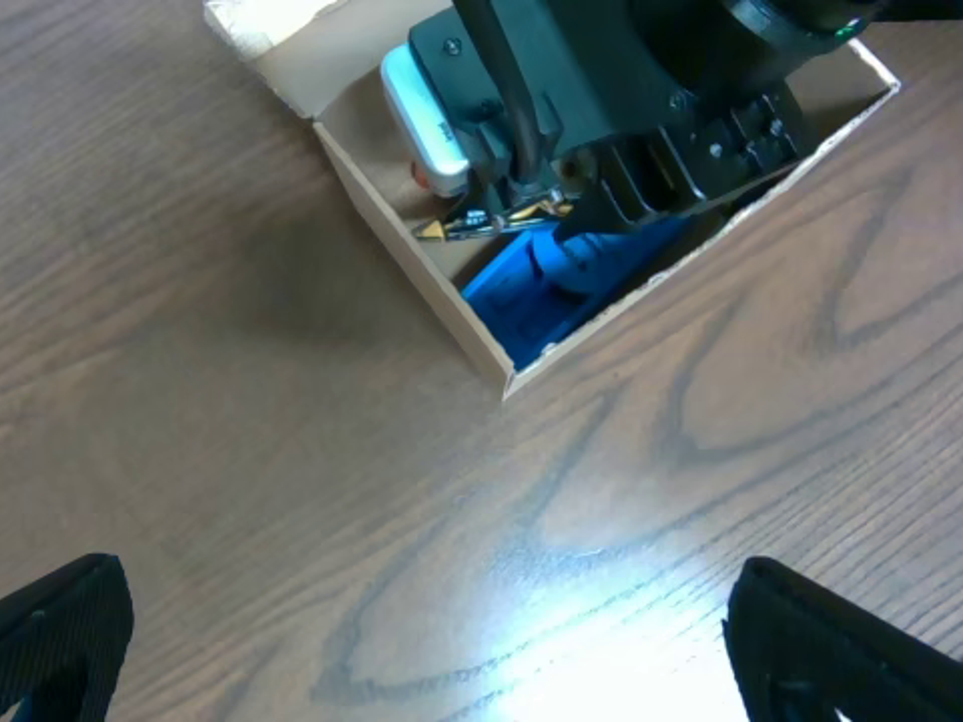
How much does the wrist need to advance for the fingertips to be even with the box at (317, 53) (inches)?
The along-axis distance from the fingertips to the box at (317, 53) works out to 9.3 inches.
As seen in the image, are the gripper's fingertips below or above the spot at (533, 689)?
The gripper's fingertips appear above the spot at (533, 689) in the image.
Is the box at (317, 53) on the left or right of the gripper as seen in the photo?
The box at (317, 53) lies to the gripper's left.
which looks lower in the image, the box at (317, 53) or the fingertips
The fingertips are lower in the image.
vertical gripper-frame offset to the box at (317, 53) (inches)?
In the wrist view, the vertical jog that puts the tool tip in line with the box at (317, 53) is 2.7 inches up.
